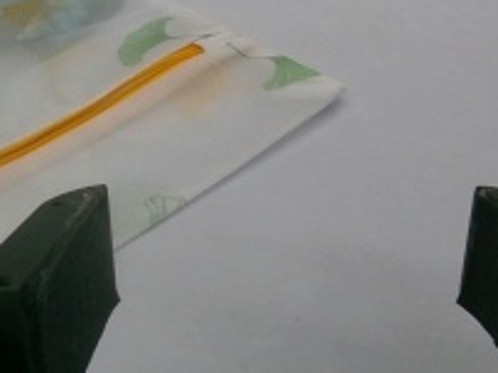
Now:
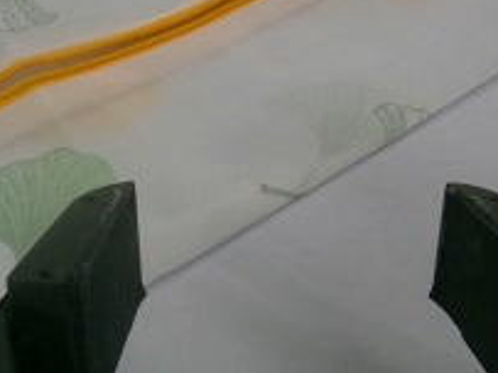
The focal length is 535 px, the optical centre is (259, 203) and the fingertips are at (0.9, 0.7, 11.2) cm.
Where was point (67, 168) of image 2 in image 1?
out of view
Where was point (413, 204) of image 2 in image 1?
[189, 270]
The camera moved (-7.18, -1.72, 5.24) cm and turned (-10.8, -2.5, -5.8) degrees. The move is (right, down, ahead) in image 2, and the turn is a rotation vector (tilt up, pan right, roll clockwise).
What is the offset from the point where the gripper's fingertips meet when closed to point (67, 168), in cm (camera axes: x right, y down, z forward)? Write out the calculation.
Same point in image 1: out of view, so can't triangulate
Depth ~ 16.3 cm
Right of the camera = (x - centre x) * depth / focal length = (67 - 259) * 16.3 / 535 = -5.8 cm
Down from the camera = (y - centre y) * depth / focal length = (168 - 203) * 16.3 / 535 = -1.1 cm
From the fingertips = (right, down, depth) - fingertips = (-5.8, -1.1, 16.3) - (0.9, 0.7, 11.2) = (-6.7, -1.8, 5.1) cm
Is that point where the fingertips would close? no
